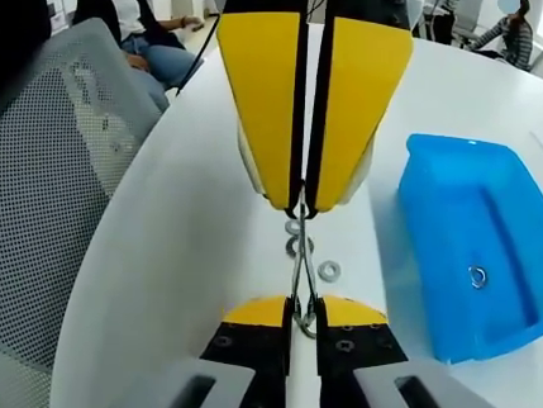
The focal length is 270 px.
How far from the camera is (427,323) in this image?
141 mm

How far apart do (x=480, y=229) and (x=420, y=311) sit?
9.9 centimetres

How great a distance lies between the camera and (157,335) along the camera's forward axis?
147 millimetres

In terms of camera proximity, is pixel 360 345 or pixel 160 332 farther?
pixel 160 332

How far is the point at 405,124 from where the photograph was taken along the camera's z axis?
28.0cm

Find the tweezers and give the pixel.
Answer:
(303, 266)

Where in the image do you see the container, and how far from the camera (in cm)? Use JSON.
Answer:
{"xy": [457, 337], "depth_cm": 10.2}

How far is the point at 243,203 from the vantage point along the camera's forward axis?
0.213 meters

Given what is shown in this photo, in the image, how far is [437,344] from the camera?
0.406ft

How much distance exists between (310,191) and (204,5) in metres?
4.860

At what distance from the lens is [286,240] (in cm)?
19.1

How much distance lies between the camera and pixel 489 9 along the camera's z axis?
203.1cm

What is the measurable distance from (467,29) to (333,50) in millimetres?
4216

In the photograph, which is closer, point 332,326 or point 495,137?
point 332,326

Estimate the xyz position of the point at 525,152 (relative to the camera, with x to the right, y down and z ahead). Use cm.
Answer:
(35.9, -6.3, 24.5)

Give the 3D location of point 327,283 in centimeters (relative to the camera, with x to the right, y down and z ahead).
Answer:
(3.5, 5.3, 16.8)

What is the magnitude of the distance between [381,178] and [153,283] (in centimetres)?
20.7

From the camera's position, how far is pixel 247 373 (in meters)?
0.060

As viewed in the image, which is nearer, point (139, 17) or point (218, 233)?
point (218, 233)

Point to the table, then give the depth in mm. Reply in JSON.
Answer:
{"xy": [193, 248], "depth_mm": 188}
